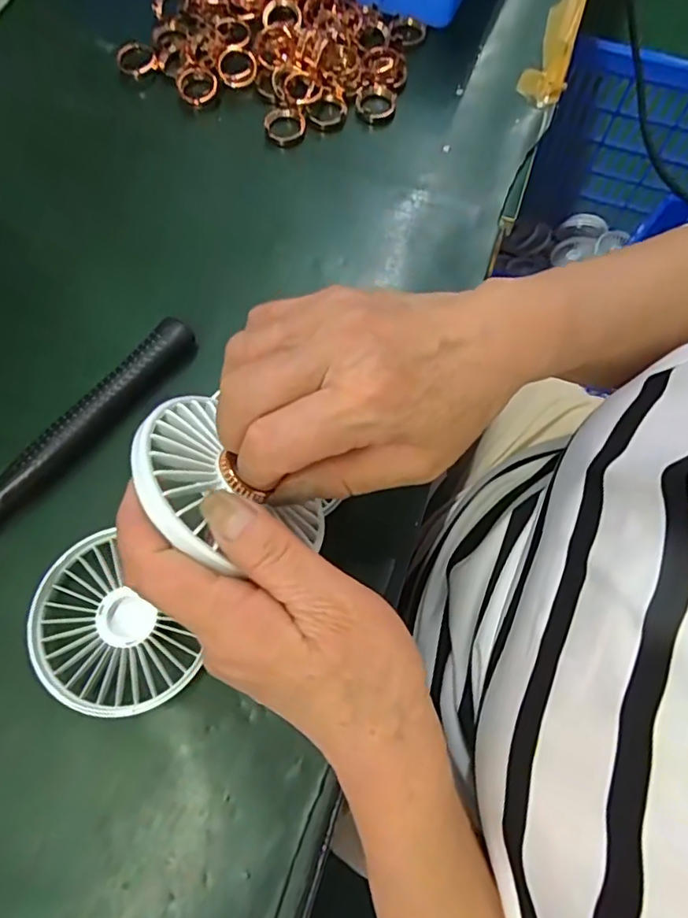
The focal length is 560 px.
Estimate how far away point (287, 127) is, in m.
0.374
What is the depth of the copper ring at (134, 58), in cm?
39.6
